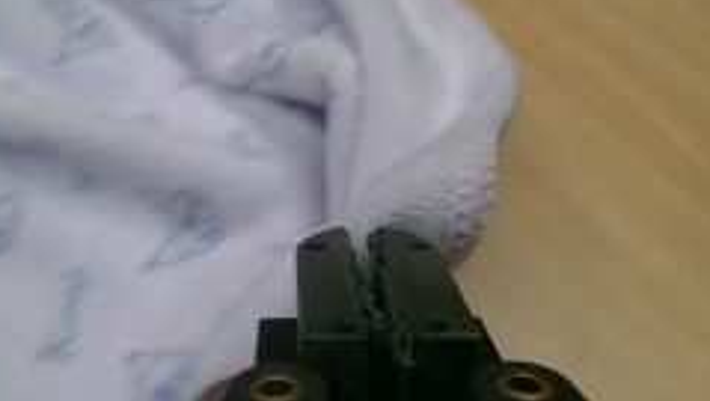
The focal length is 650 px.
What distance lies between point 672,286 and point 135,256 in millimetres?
155

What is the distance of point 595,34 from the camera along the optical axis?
0.823 feet

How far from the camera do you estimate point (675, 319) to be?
0.190m

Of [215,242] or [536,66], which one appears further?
[536,66]

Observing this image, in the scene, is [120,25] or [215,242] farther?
[120,25]

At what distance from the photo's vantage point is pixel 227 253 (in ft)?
0.560

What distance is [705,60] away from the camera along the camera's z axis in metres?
0.247

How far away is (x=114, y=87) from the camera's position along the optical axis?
0.206m

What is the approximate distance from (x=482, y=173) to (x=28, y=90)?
15.1cm

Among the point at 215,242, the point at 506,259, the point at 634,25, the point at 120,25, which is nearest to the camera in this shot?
the point at 215,242

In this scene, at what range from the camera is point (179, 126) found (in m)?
0.195

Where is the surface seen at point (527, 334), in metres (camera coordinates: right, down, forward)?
(0.048, 0.038, 0.184)

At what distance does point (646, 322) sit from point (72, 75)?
19.2 cm

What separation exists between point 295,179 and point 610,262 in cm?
9.8

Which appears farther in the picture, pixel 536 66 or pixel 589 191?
pixel 536 66

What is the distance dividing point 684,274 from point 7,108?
0.209m

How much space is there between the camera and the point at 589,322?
188 mm

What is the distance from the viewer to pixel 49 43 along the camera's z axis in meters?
0.214

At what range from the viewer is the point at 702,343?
0.613 feet

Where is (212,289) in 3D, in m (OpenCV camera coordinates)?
(-0.037, 0.023, 0.164)

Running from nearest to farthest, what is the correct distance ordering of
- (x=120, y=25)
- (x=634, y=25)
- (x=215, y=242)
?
(x=215, y=242)
(x=120, y=25)
(x=634, y=25)

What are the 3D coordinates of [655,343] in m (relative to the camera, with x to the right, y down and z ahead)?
(0.084, 0.040, 0.186)
